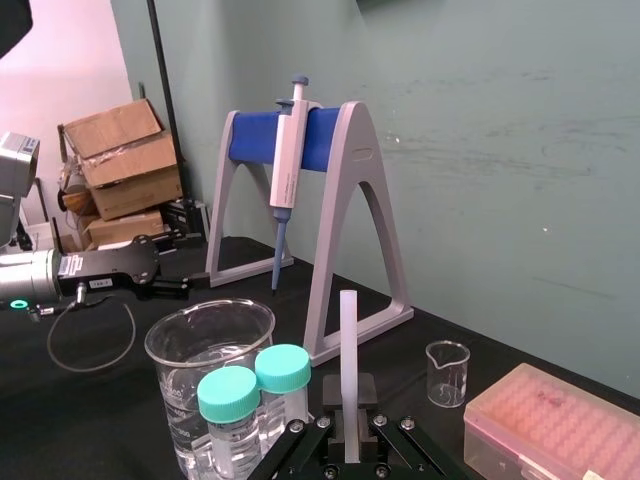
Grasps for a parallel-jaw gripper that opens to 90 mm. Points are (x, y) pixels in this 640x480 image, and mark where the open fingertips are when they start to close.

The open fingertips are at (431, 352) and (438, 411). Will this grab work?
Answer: Yes

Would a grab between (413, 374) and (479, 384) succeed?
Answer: Yes

